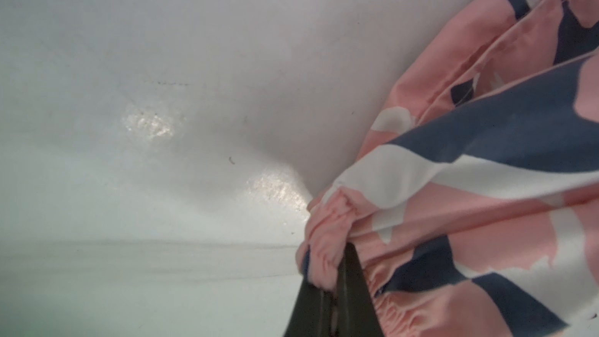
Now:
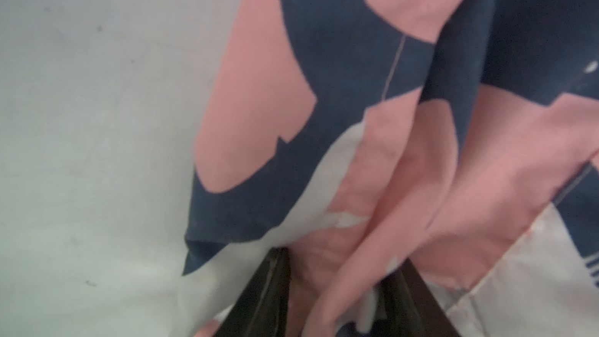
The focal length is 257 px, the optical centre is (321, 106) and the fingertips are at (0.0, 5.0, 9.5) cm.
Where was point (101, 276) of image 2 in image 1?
[244, 158]
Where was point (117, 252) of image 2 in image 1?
[267, 143]
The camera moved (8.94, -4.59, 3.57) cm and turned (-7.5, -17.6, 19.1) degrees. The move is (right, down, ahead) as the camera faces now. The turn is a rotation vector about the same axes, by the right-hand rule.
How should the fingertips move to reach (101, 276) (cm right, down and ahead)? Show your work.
In image 1: (244, 158)
Lens distortion: small
Without the rotation = (244, 158) rotated by (7.5, 17.6, -19.1) degrees = (339, 131)
Shift in x = 339 - 101 = 238 px
Pixels from centre = 339 - 321 = 18 px
Depth = (focal length × move right - pixels from centre × move ahead) / shift = (257 × 8.94 - 18 × 3.57) / 238 = (2297.58 - 64.26) / 238 = 2233.32 / 238 = 9.4 cm
Right of the camera ≈ -8.1 cm
Down from the camera ≈ 5.8 cm
From the fingertips = (right, down, depth) - fingertips = (-8.1, 5.8, 9.4) - (0.0, 5.0, 9.5) = (-8.1, 0.8, -0.1) cm
Between the fingers? no
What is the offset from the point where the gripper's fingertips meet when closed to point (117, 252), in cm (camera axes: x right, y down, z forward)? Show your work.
In image 1: (267, 143)
Lens distortion: small
Without the rotation = (267, 143) rotated by (7.5, 17.6, -19.1) degrees = (355, 111)
Shift in x = 355 - 117 = 238 px
Pixels from centre = 355 - 321 = 34 px
Depth = (focal length × move right - pixels from centre × move ahead) / shift = (257 × 8.94 - 34 × 3.57) / 238 = (2297.58 - 121.38) / 238 = 2176.2 / 238 = 9.1 cm
Right of the camera ≈ -7.3 cm
Down from the camera ≈ 4.9 cm
From the fingertips = (right, down, depth) - fingertips = (-7.3, 4.9, 9.1) - (0.0, 5.0, 9.5) = (-7.3, -0.1, -0.4) cm
Between the fingers? no
